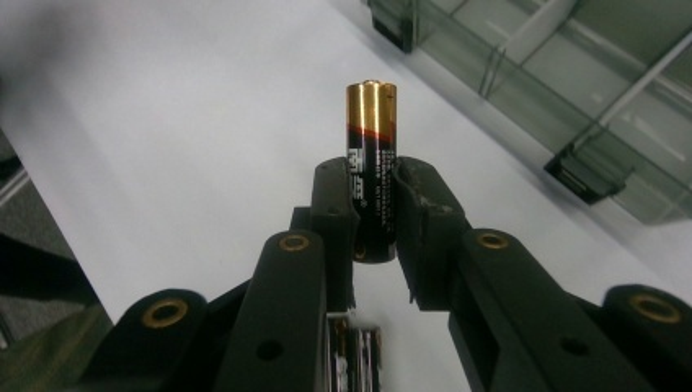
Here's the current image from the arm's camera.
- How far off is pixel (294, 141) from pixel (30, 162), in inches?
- ~7.2 inches
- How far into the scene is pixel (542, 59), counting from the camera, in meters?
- ~0.184 meters
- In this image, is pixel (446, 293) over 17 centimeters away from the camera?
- Nope
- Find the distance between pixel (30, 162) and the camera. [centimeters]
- ~23.2 centimeters
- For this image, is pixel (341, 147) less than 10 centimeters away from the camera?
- Nope
